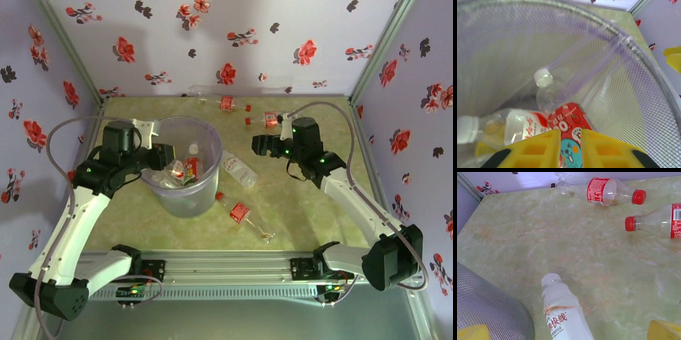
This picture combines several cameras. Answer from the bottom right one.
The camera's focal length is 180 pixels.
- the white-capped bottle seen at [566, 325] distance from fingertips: 18.9 cm
